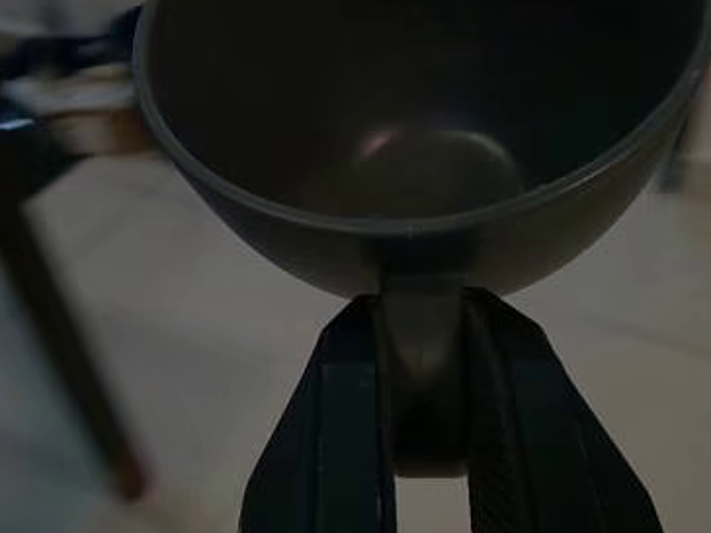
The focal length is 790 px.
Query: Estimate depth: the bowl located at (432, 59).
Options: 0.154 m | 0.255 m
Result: 0.154 m
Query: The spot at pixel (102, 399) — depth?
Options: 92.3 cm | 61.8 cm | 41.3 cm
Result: 92.3 cm
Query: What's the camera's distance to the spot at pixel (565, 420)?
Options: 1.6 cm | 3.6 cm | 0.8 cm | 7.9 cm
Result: 7.9 cm
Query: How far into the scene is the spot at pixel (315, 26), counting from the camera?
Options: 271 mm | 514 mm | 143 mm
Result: 143 mm
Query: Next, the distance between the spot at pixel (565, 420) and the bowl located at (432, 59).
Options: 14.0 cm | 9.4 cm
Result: 9.4 cm
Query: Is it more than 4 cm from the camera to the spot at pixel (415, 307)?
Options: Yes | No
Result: Yes
